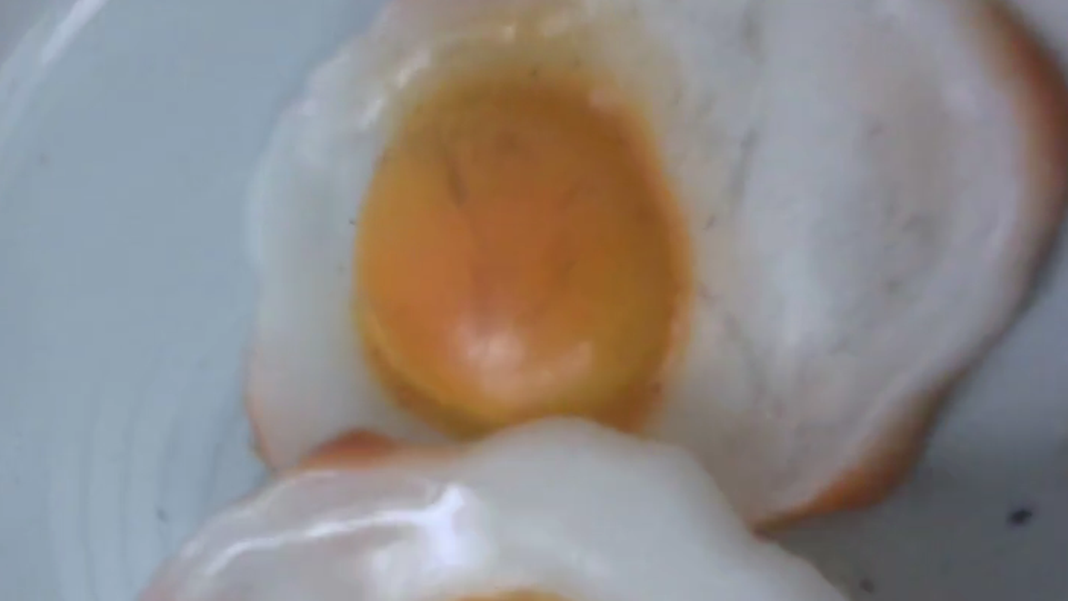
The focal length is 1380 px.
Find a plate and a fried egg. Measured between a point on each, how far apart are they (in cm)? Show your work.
Plate: at (107, 12), depth ≈ 17.4 cm
Fried egg: at (661, 183), depth ≈ 13.8 cm
Offset across the image ≈ 6.7 cm
Depth offset = 17.4 - 13.8 = 3.6 cm
Distance = √(offset across the image² + depth offset²) = √(6.7² + 3.6²) = 7.6 cm
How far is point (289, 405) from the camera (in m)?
0.168
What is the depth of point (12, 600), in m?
0.204
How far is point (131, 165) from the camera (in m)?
0.178
